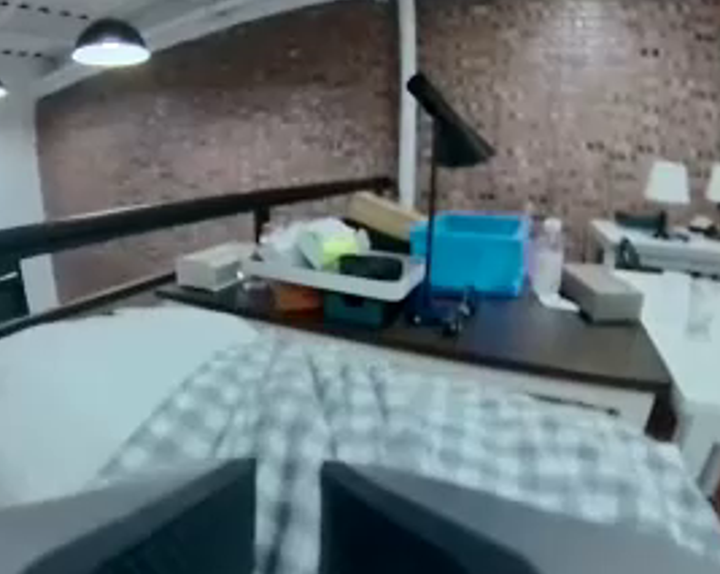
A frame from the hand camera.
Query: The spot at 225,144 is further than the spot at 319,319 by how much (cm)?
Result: Approximately 262.3 cm.
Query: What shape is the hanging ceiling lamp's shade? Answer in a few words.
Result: Like a dome
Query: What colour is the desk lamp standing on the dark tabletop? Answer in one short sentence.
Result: The desk lamp is black.
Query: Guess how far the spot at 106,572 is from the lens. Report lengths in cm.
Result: Approximately 5.5 cm.
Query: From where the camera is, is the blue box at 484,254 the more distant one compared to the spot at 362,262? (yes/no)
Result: Yes.
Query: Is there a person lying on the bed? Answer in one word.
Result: No
